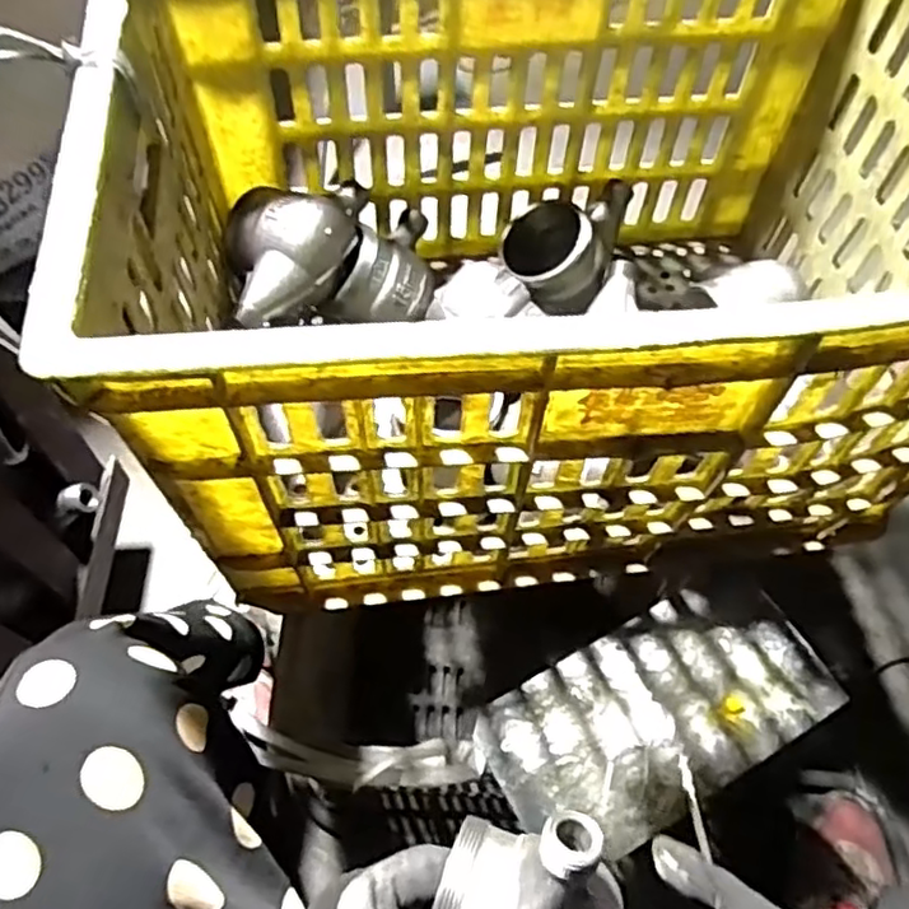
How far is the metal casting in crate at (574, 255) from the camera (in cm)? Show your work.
Opposite edges: (564, 199), (564, 316)
Physical size ≈ 9.9 cm
Apparent size = 316 - 199 = 117 px
Focal length ≈ 770 px
Depth = focal length × physical size / apparent size = 770 × 9.9 / 117 = 65.2 cm
